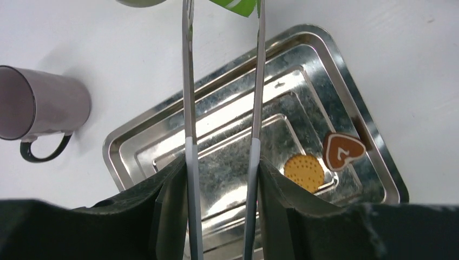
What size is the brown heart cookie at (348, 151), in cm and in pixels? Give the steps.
Actual span: about 4.7 cm
Edge pixels: (323, 151), (365, 151)
Span in the image = 365 - 323 = 42 px
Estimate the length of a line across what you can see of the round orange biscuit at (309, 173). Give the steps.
Actual span: about 4.9 cm
Edge pixels: (289, 159), (323, 182)
Span in the image = sqrt((323 - 289)^2 + (182 - 159)^2) = 41 px
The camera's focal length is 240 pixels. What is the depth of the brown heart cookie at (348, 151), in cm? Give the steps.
Depth = focal length * actual span / span in the image = 240 * 4.7 / 42 = 26.9 cm
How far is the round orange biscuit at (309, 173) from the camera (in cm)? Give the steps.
Depth = focal length * actual span / span in the image = 240 * 4.9 / 41 = 28.7 cm
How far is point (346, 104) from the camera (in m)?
0.274
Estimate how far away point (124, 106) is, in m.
0.341
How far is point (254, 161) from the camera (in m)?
0.125
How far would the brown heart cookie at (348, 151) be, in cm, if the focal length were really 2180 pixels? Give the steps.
Depth = focal length * actual span / span in the image = 2180 * 4.7 / 42 = 244.0 cm
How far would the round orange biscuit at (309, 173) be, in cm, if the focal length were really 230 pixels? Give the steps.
Depth = focal length * actual span / span in the image = 230 * 4.9 / 41 = 27.5 cm
